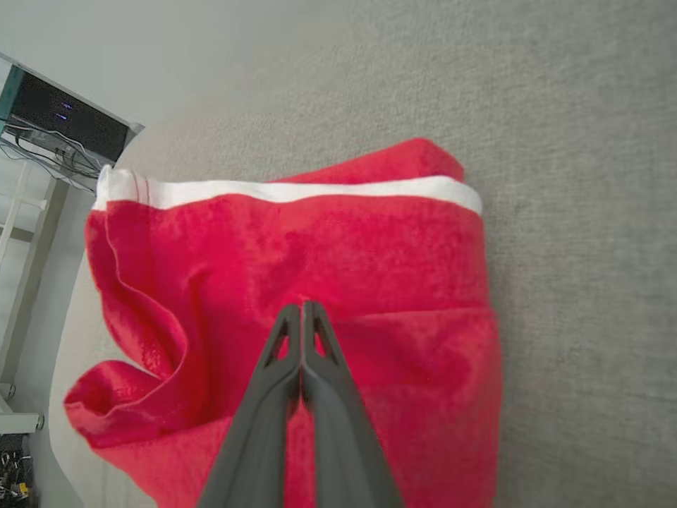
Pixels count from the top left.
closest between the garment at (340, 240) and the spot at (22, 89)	The garment at (340, 240).
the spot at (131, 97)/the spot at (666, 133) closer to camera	The spot at (666, 133).
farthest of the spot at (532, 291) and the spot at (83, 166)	The spot at (83, 166).
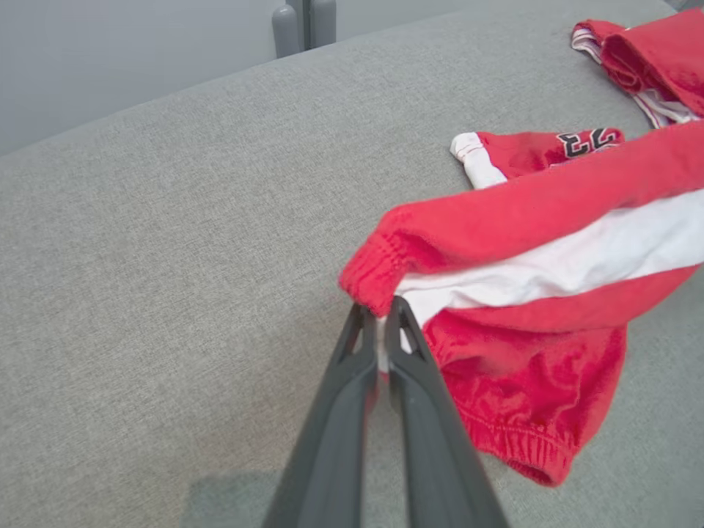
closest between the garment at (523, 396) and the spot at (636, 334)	The garment at (523, 396).
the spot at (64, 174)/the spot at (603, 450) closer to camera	The spot at (603, 450).
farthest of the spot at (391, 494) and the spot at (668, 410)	The spot at (668, 410).
